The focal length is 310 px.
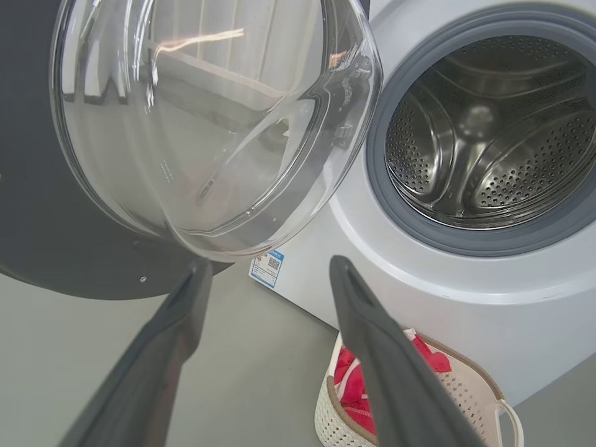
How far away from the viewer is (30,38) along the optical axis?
0.454 feet

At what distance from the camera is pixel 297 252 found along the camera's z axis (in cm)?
64.1

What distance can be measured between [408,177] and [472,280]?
0.648 feet

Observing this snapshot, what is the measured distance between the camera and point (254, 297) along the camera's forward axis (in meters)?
0.731

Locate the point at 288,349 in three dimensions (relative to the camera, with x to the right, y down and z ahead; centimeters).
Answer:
(-2.0, 26.2, 64.4)

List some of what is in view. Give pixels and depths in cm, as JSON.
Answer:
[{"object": "washing machine", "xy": [493, 310], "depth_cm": 50.8}, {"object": "clothes", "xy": [354, 397], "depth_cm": 50.1}, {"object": "basket", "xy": [469, 397], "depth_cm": 56.2}]

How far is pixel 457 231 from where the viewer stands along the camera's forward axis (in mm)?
519

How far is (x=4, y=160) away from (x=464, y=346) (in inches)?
26.05

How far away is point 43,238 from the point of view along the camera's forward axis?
193 mm

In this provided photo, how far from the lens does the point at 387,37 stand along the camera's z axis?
1.367 ft

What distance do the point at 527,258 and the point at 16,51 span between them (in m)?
0.603

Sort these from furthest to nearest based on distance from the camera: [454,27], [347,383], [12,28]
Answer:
[347,383], [454,27], [12,28]

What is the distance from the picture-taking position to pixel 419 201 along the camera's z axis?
0.546m

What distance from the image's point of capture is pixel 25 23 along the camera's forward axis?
0.134m

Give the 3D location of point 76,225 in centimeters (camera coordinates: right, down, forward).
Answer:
(-16.1, 0.1, 20.6)

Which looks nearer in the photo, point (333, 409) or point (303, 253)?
point (333, 409)

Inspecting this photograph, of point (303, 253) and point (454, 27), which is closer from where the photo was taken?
point (454, 27)

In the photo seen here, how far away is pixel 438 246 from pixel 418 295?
3.85 inches
